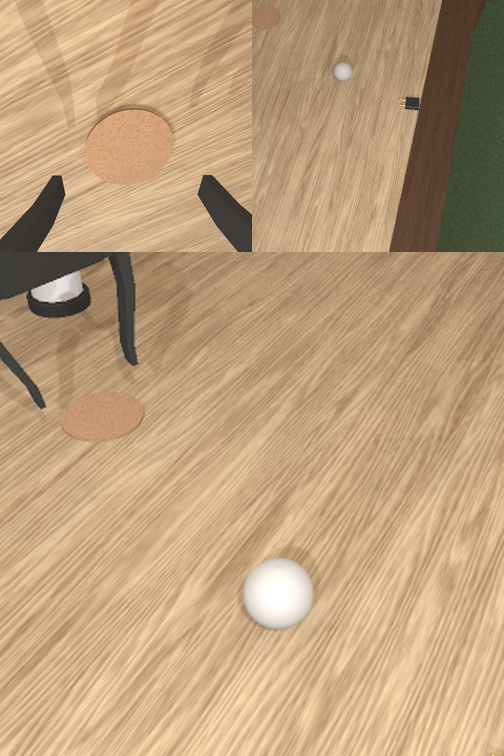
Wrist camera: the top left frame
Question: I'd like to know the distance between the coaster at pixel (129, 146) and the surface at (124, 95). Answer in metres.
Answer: My estimate is 0.053 m.

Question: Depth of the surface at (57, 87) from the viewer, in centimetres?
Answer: Somewhere near 11.8 cm.

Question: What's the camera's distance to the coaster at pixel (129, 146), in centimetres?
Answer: It's roughly 15.1 cm from the lens.

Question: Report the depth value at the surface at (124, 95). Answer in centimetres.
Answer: Close to 13.2 cm.

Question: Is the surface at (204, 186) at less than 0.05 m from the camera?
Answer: No.

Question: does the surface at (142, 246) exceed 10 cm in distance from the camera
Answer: Yes.

